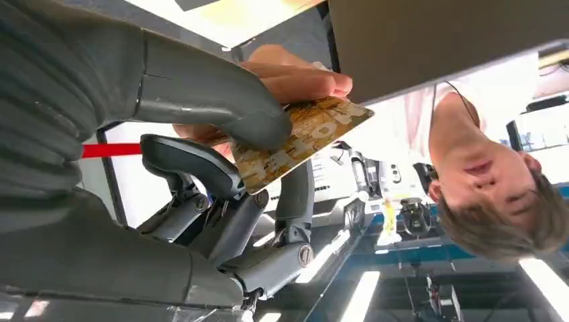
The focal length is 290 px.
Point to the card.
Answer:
[301, 137]

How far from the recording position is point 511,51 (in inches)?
6.81
